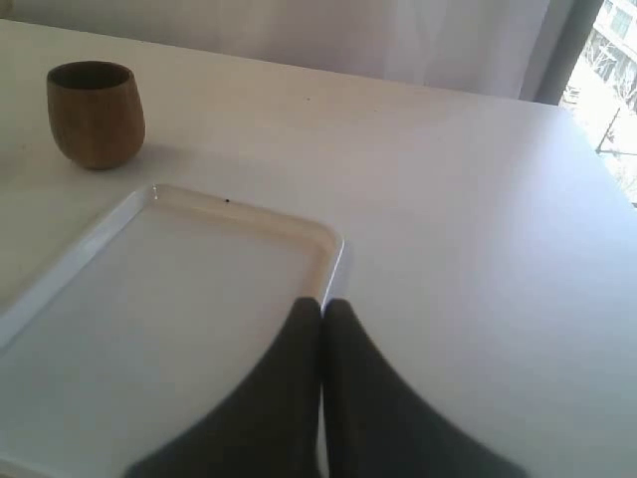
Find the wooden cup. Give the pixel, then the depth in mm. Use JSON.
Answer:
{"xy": [96, 113], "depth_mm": 402}

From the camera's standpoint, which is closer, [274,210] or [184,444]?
[184,444]

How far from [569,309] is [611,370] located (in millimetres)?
54

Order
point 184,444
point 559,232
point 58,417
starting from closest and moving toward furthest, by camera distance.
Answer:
point 184,444, point 58,417, point 559,232

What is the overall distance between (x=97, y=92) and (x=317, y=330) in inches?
14.38

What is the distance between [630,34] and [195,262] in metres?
1.624

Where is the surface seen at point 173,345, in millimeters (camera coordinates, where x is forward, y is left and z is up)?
(297, 87, -78)

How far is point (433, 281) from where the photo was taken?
0.369 m

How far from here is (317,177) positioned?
1.551 ft

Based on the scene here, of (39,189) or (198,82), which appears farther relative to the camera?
(198,82)

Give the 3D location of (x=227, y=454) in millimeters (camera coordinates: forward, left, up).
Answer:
(59, 11, -28)

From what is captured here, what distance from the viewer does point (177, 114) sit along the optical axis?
55.2 cm

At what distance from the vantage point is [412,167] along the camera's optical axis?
0.509 metres

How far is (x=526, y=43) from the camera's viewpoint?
26.29 inches

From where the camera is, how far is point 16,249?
13.82 inches

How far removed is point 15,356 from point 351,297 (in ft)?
0.680

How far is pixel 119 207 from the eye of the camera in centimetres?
38.9

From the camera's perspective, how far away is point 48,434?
9.68 inches
